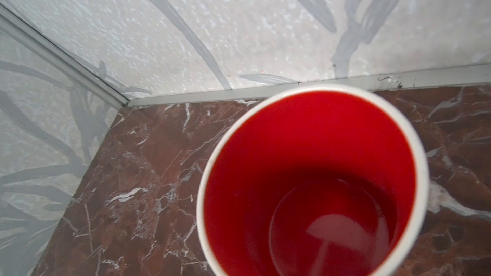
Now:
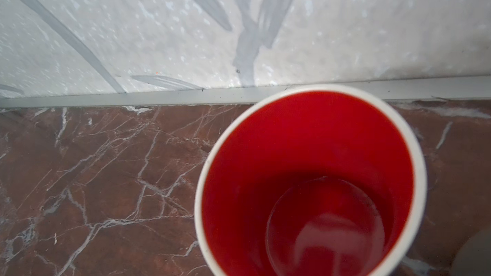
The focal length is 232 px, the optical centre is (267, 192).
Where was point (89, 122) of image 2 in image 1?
[208, 113]
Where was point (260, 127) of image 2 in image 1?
moved
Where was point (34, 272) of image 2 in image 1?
[178, 221]
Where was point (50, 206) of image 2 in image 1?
[184, 175]
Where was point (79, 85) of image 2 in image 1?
[196, 85]
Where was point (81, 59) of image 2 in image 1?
[203, 64]
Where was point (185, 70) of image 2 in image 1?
[287, 68]
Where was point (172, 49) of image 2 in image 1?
[280, 51]
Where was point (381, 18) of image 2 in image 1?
[485, 8]
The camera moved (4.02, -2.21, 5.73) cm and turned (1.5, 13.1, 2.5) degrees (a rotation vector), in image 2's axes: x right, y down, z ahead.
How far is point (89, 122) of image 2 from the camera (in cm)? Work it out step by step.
Match in image 1: (208, 113)
Lens distortion: small, but non-square pixels can throw off triangulation
Estimated depth: about 29.6 cm
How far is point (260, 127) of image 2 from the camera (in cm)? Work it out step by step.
Match in image 1: it moved, so can't triangulate
Estimated depth: about 10.9 cm
